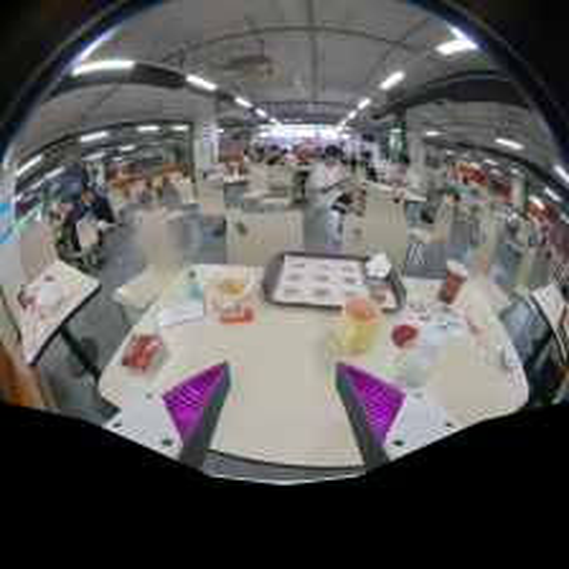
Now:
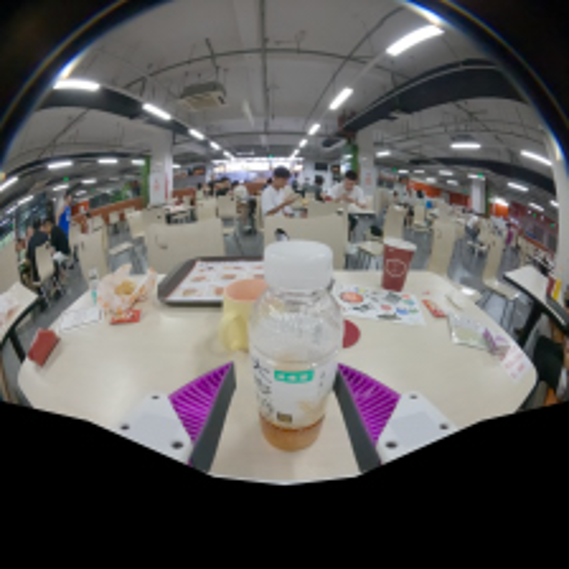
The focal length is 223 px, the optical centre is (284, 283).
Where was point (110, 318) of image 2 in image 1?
[219, 316]
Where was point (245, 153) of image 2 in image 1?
[292, 120]
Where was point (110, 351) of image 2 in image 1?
[234, 351]
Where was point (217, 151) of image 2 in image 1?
[263, 117]
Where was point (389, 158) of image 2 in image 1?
[437, 138]
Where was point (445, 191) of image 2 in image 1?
[489, 178]
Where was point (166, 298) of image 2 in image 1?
[272, 297]
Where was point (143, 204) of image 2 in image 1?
[189, 169]
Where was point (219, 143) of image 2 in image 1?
[265, 110]
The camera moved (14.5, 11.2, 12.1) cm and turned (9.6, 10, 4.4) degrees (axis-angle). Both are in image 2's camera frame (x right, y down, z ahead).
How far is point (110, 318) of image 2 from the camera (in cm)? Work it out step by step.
Match in image 1: (219, 316)
Lens distortion: too large to triangulate
Depth by eye ≈ 38.6 cm
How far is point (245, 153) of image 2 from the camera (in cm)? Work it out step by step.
Match in image 1: (292, 120)
Lens distortion: too large to triangulate
Depth by eye ≈ 703.4 cm
